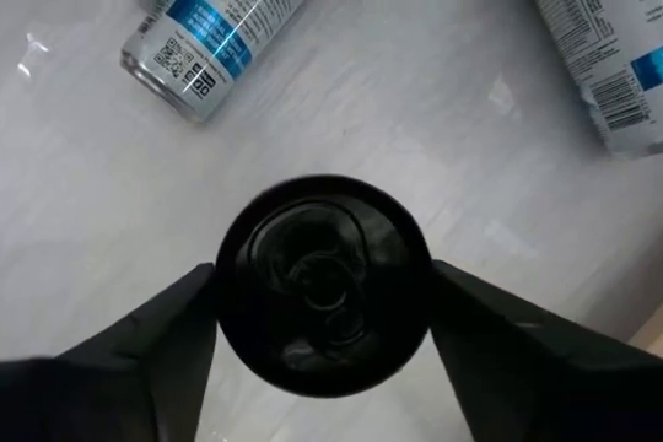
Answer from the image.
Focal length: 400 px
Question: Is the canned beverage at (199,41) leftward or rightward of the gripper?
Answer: left

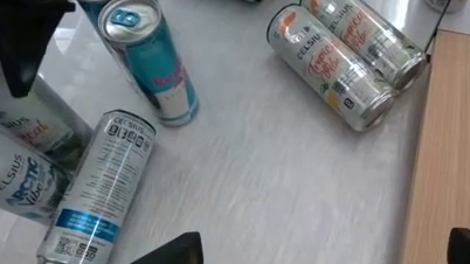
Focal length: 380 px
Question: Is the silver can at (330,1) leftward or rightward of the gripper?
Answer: right

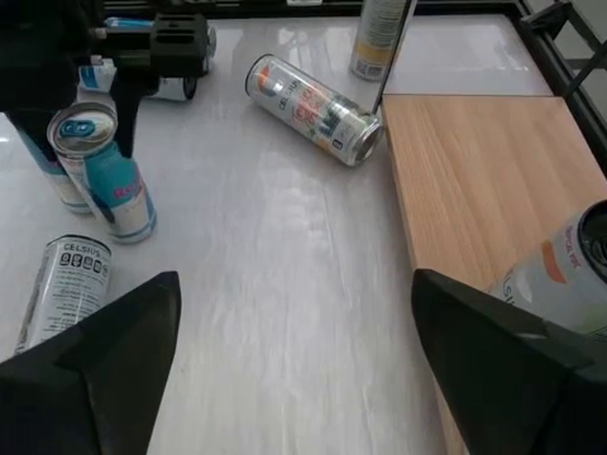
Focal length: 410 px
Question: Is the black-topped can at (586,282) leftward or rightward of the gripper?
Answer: right

